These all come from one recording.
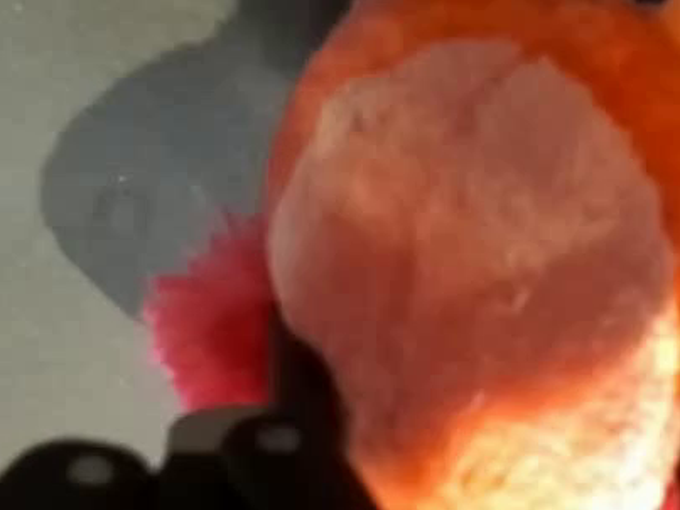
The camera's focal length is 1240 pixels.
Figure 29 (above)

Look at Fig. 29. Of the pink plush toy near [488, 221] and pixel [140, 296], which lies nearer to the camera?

the pink plush toy near [488, 221]

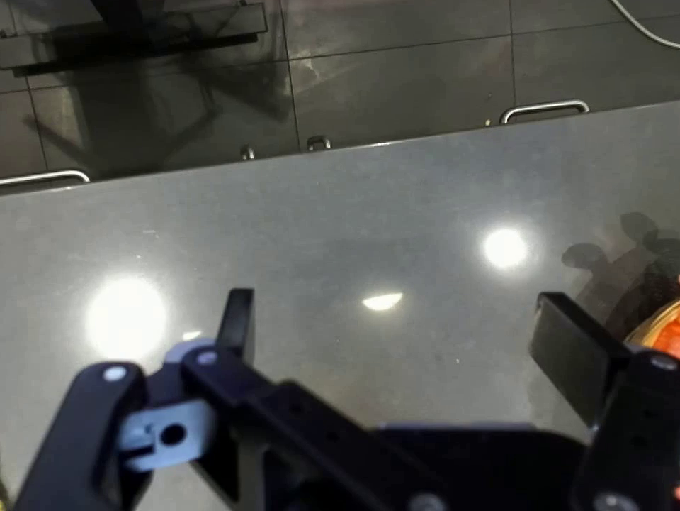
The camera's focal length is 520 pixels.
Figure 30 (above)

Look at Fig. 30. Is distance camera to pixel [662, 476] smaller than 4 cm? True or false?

false

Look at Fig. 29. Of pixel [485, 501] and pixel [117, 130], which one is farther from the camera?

pixel [117, 130]

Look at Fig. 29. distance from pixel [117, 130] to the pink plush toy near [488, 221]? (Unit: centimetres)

9.7 cm

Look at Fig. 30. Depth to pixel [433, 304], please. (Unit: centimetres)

45.6 cm

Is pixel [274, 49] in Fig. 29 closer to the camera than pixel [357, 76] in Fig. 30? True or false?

true

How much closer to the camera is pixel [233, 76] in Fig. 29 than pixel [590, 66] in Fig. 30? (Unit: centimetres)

127.2 cm

